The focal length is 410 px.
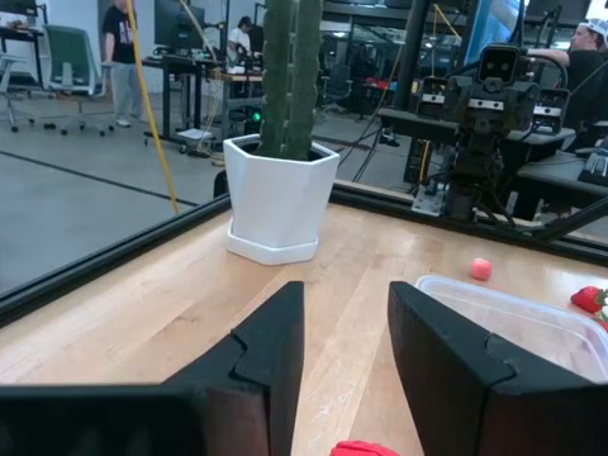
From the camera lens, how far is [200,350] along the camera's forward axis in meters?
0.353

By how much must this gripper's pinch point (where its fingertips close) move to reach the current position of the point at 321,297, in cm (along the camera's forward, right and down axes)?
(34.8, 0.7, 5.7)

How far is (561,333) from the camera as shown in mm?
387

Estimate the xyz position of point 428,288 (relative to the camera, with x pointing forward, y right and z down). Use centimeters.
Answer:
(42.1, 13.0, 6.2)

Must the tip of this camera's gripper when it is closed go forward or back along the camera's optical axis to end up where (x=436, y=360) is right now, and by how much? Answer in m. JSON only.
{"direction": "back", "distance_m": 0.035}

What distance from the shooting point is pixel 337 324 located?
412 mm

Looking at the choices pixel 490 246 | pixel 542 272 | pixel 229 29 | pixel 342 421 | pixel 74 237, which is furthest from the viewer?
pixel 229 29

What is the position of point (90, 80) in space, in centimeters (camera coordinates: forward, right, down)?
(354.5, -182.9, -126.7)

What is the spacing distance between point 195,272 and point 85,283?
0.112 meters

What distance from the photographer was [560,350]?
0.391 metres

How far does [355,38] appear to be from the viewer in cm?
399.0

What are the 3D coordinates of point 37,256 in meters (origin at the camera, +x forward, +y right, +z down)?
(1.864, -1.205, 0.129)

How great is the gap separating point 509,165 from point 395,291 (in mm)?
996

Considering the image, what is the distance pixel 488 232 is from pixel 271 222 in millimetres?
410

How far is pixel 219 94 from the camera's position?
3.839 meters

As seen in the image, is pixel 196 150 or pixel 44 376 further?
pixel 196 150

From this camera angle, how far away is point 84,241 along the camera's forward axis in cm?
204.1

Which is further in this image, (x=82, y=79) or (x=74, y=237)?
(x=82, y=79)

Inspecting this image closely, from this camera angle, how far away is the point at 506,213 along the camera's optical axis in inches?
28.22

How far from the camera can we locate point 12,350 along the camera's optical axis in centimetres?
32.6

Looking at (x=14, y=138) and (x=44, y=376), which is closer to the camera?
(x=44, y=376)

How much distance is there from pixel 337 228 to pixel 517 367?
0.593m

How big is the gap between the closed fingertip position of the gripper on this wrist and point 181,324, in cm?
30.7

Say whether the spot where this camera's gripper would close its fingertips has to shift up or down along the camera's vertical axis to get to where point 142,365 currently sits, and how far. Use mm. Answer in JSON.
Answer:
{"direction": "down", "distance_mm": 90}

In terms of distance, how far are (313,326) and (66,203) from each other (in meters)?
2.491

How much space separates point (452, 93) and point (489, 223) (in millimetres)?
281

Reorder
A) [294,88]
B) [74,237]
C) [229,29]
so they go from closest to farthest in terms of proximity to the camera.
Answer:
[294,88] → [74,237] → [229,29]
